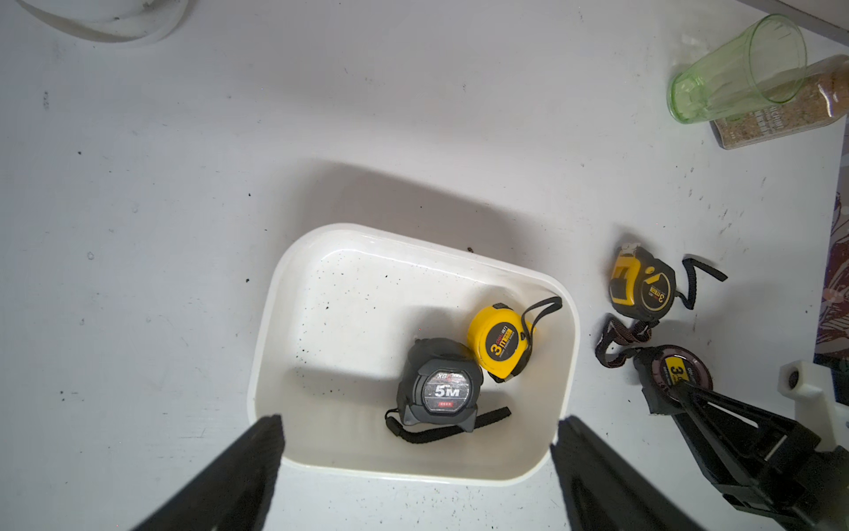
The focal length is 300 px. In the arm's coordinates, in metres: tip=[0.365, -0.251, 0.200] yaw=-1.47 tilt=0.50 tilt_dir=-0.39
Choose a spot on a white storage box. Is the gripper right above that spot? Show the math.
White storage box: at (367, 290)
Spot straight below the gripper: (370, 311)
Error right in the picture ≈ -0.003 m
Error up in the picture ≈ 0.018 m
Picture right, in the arm's axes = (cos(yaw), sin(yaw)) = (cos(-1.47), sin(-1.47)) = (0.101, -0.995)
Picture up, in the arm's axes = (-sin(yaw), cos(yaw)) = (0.995, 0.101)
Move = error right * picture right + error up * picture up = -0.003 * (0.101, -0.995) + 0.018 * (0.995, 0.101) = (0.018, 0.005) m
Goal = tip + move = (0.365, -0.251) + (0.018, 0.005) = (0.383, -0.246) m
Distance to move = sqrt(0.018^2 + 0.005^2) = 0.019 m
Lined up (within 0.02 m)? 0.019 < 0.02, so yes
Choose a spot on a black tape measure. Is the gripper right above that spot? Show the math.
Black tape measure: at (443, 375)
Spot straight below the gripper: (370, 311)
Error right in the picture ≈ 0.056 m
Error up in the picture ≈ -0.044 m
Picture right, in the arm's axes = (cos(yaw), sin(yaw)) = (cos(-1.47), sin(-1.47)) = (0.101, -0.995)
Picture up, in the arm's axes = (-sin(yaw), cos(yaw)) = (0.995, 0.101)
Move = error right * picture right + error up * picture up = 0.056 * (0.101, -0.995) + (-0.044) * (0.995, 0.101) = (-0.038, -0.060) m
Goal = tip + move = (0.365, -0.251) + (-0.038, -0.060) = (0.327, -0.311) m
Distance to move = sqrt((-0.038)^2 + (-0.060)^2) = 0.071 m
Lined up (within 0.02 m)? 0.071 >= 0.02, so no
